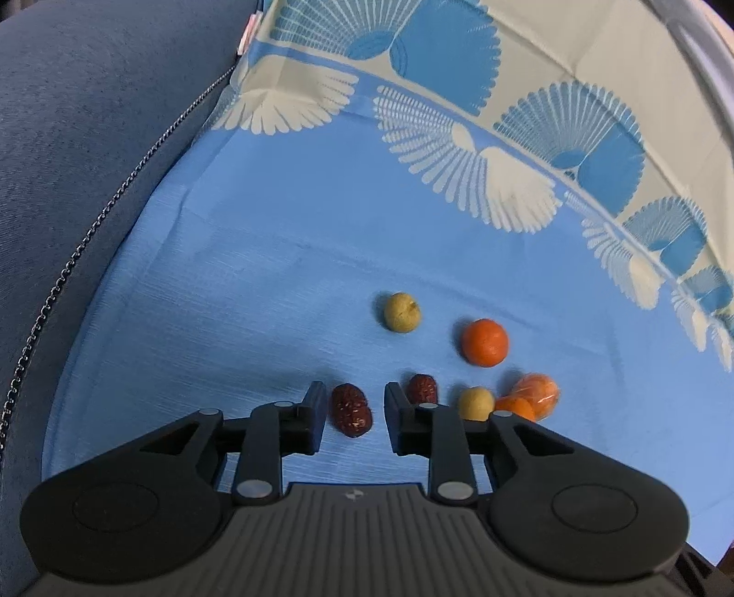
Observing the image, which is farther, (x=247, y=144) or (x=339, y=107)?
(x=339, y=107)

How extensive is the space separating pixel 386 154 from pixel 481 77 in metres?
0.17

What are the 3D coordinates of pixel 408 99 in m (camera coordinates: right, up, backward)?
(0.062, 0.248, -0.352)

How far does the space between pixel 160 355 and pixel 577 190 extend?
551 mm

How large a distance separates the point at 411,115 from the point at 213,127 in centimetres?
22.7

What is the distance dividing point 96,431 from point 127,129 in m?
0.19

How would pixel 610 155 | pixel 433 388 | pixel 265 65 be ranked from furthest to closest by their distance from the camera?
pixel 610 155 > pixel 265 65 > pixel 433 388

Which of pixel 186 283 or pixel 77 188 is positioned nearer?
pixel 77 188

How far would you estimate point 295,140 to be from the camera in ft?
1.00

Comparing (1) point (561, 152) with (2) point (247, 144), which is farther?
(1) point (561, 152)

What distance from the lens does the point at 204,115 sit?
27.1cm

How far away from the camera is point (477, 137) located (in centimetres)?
37.9

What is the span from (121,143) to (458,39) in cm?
35.5

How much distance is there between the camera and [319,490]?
0.197 ft

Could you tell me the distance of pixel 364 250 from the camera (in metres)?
0.27

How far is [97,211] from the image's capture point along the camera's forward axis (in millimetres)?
159

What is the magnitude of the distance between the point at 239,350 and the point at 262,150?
0.627 feet

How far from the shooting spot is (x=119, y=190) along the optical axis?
177 mm

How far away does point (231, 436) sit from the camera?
0.292ft

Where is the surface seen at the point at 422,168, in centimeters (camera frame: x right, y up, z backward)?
(6.9, 14.7, -33.6)

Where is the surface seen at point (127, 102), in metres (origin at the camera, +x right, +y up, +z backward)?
(-0.141, 0.125, -0.145)

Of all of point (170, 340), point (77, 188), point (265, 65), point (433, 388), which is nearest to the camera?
point (77, 188)

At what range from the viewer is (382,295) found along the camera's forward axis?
252 mm
